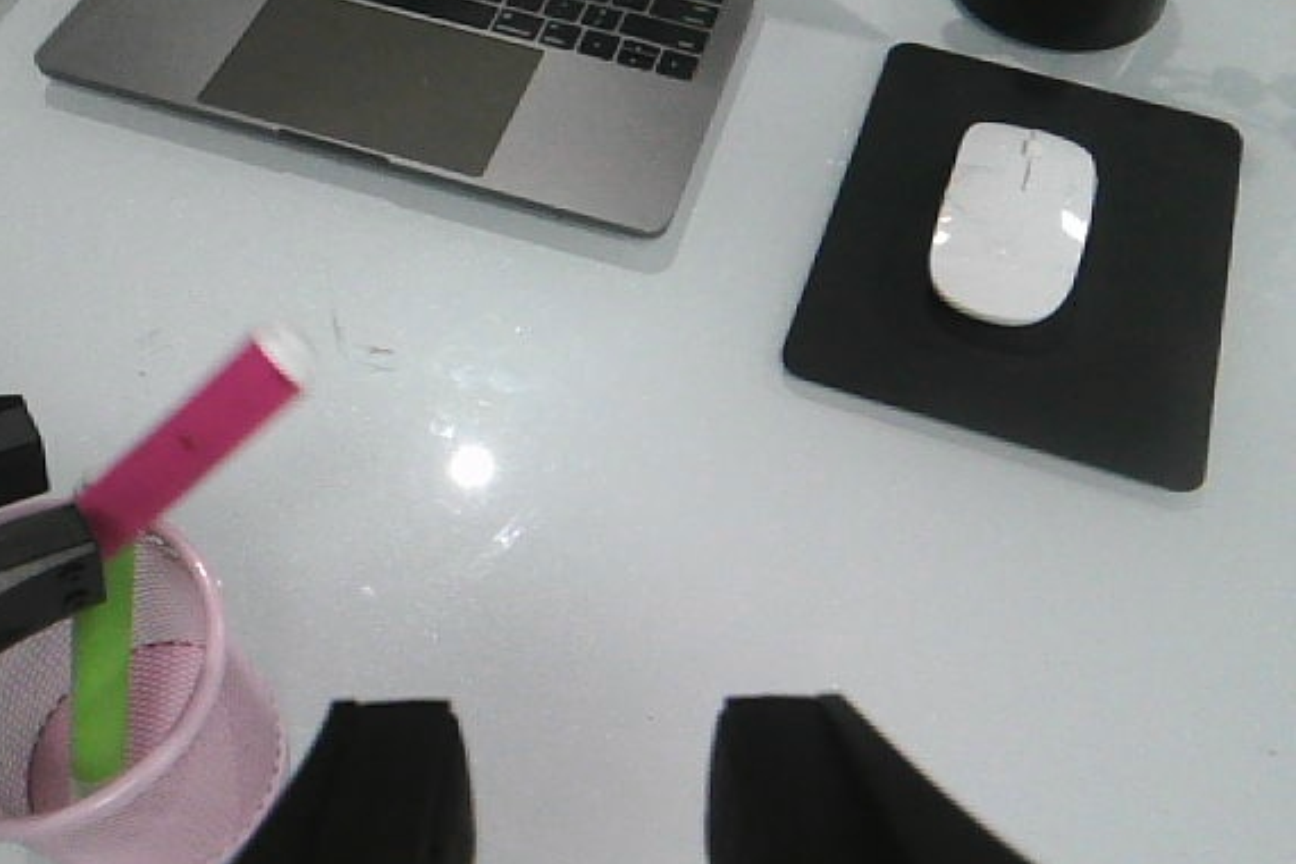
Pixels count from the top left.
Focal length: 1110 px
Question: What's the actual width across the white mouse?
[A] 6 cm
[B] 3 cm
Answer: A

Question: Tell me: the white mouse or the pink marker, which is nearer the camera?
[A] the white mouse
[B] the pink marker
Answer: B

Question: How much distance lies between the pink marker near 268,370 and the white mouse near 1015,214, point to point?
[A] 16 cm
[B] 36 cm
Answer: B

